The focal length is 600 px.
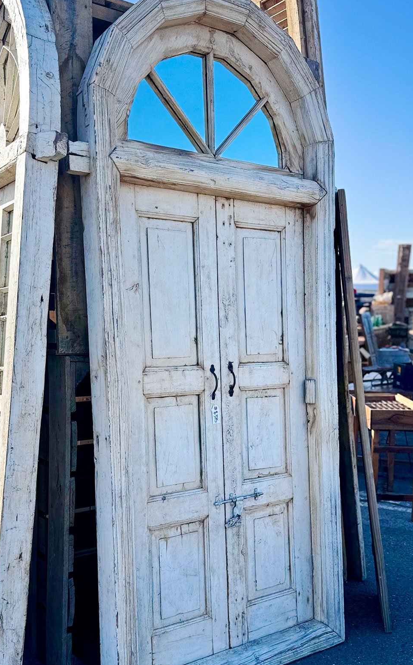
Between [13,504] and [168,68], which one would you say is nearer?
[13,504]

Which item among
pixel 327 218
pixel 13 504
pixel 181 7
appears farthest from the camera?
pixel 327 218

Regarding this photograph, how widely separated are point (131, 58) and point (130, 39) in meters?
0.09

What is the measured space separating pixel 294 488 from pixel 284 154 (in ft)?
6.74

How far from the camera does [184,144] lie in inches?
131

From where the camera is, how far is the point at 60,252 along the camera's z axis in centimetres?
307

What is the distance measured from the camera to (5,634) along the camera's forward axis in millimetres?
2612

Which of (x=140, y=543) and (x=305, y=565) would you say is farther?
(x=305, y=565)

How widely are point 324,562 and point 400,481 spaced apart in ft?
13.0

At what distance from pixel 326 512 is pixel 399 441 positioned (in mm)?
6520

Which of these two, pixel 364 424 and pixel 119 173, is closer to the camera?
pixel 119 173

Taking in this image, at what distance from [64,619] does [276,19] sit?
167 inches

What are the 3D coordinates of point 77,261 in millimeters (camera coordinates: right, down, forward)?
(-678, -370, 3143)

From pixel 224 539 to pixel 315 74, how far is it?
3.10 metres

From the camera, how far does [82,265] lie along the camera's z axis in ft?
10.4

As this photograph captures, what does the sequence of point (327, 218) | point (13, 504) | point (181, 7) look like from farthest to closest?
1. point (327, 218)
2. point (181, 7)
3. point (13, 504)

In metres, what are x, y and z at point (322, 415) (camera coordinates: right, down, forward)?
(0.70, 0.51, 3.63)

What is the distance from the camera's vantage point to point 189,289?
127 inches

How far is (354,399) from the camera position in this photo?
6007 mm

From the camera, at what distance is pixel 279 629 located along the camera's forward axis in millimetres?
3452

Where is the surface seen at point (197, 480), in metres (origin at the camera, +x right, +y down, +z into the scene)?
(-0.05, 0.80, 3.19)

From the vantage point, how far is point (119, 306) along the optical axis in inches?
113

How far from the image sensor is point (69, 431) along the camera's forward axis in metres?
3.14
